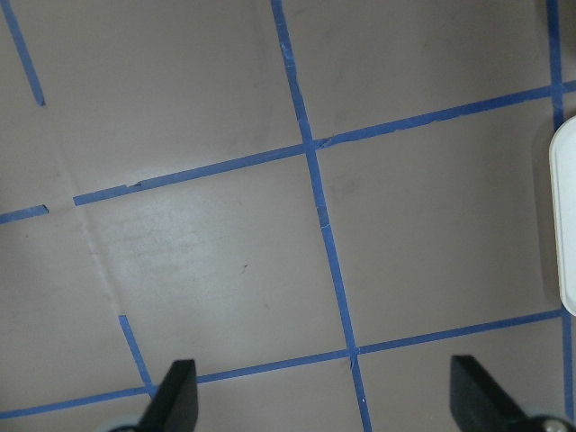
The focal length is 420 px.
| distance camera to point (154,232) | 44 cm |
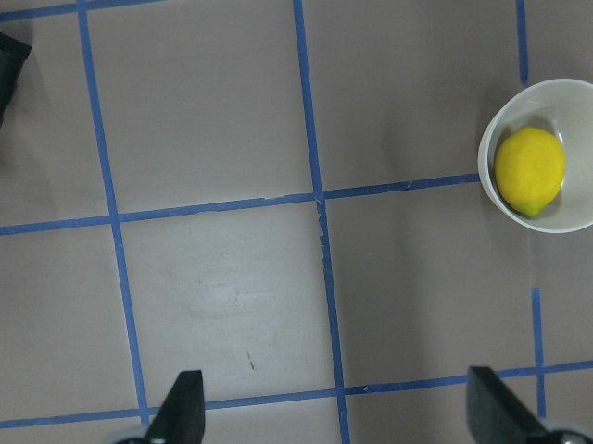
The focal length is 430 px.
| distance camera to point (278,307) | 51 cm |
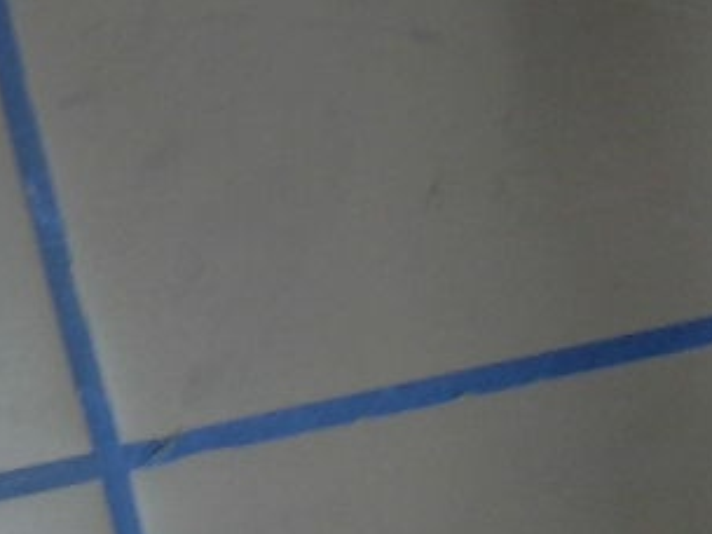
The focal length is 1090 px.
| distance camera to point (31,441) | 36 cm |
